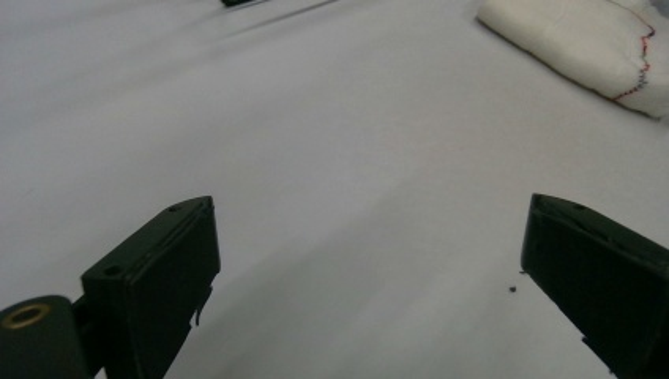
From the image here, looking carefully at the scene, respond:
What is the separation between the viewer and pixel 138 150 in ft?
0.492

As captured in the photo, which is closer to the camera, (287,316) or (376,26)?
(287,316)

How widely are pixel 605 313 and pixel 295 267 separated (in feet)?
0.313

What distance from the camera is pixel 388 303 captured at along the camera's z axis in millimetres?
131

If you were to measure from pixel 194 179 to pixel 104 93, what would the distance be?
0.222 ft

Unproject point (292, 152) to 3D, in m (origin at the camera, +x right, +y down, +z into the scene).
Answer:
(-0.020, -0.018, 0.162)

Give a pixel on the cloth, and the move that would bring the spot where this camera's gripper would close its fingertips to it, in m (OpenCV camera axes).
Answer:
[584, 40], offset (0.157, -0.107, 0.113)

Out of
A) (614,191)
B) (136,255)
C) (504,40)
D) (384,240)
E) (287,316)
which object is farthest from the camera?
(504,40)

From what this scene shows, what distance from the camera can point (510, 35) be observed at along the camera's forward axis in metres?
0.236

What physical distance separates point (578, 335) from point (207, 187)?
0.163 metres

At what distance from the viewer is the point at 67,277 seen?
119 millimetres

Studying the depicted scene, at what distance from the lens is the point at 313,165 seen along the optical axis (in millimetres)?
160

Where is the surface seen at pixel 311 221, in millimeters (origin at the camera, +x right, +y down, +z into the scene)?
(-10, 14, 145)

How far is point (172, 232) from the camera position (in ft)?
0.239

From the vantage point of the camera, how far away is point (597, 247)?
0.069 meters

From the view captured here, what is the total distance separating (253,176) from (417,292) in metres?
0.085

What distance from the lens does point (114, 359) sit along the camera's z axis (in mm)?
60

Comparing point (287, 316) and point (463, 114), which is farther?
point (463, 114)
